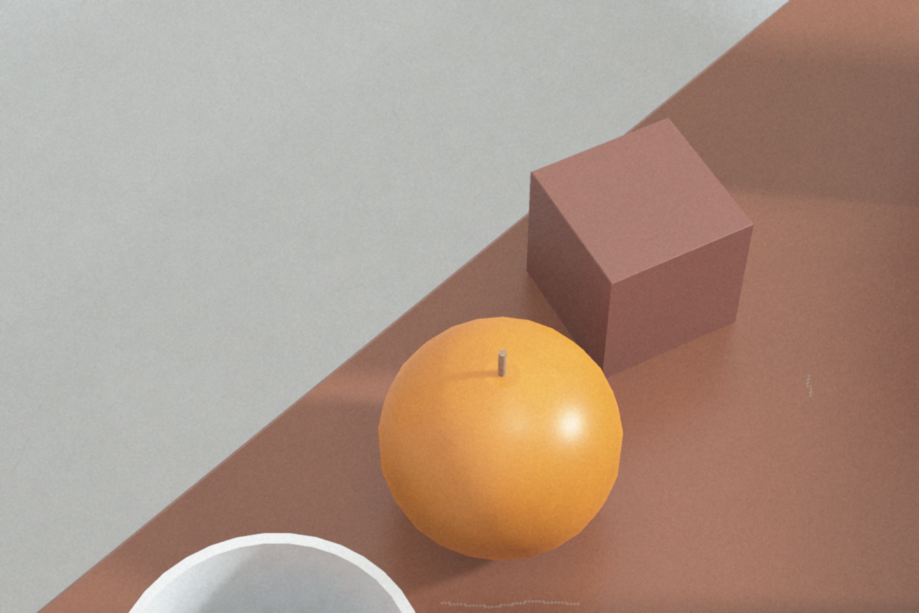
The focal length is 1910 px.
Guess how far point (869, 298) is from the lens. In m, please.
0.647m
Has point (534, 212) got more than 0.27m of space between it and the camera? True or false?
true
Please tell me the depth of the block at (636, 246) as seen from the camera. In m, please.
0.594m
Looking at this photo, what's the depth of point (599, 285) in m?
0.595m
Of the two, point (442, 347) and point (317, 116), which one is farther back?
point (317, 116)
